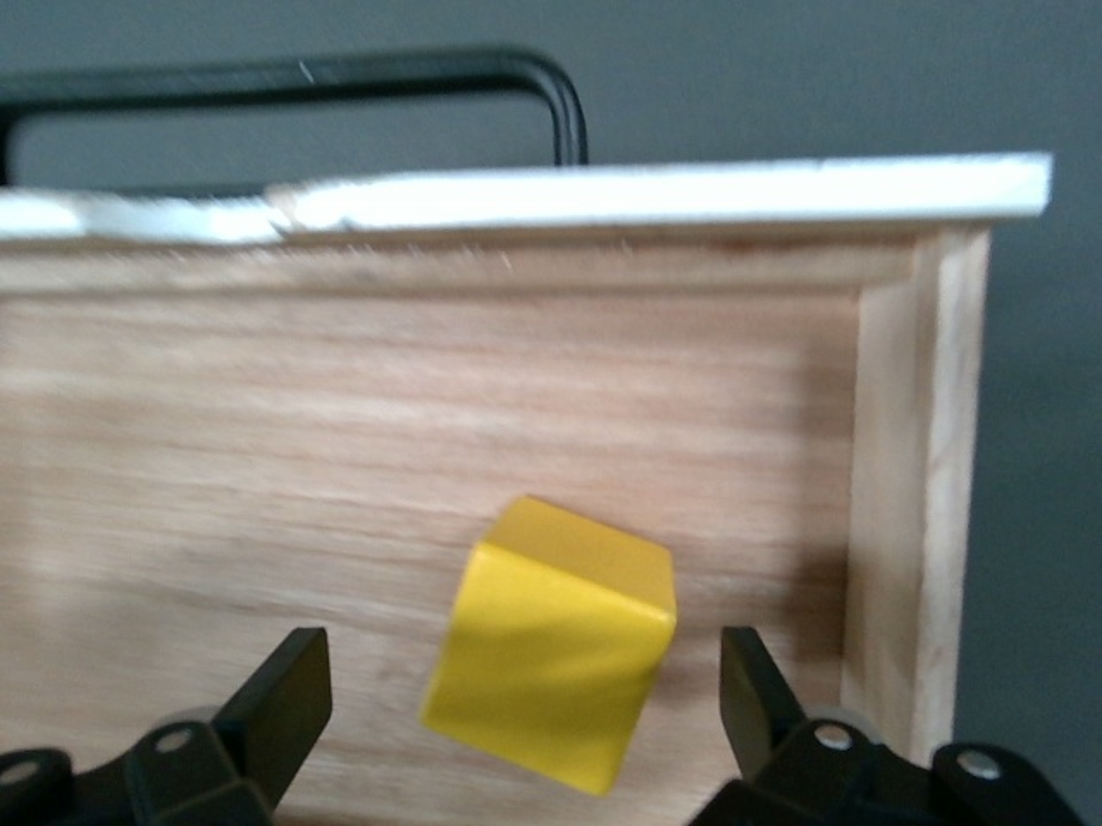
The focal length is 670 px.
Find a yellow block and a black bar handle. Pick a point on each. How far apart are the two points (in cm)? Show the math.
Yellow block: pixel (563, 615), depth ~ 16.5 cm
Black bar handle: pixel (235, 86), depth ~ 24.2 cm
Gap in the image plane ~ 20.8 cm
Depth gap = 24.2 - 16.5 = 7.7 cm
Total distance = sqrt(gap in the image plane**2 + depth gap**2) = sqrt(20.8**2 + 7.7**2) = 22.2 cm
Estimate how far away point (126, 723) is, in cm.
25.9
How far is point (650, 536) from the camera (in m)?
0.223
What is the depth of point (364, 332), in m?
0.224
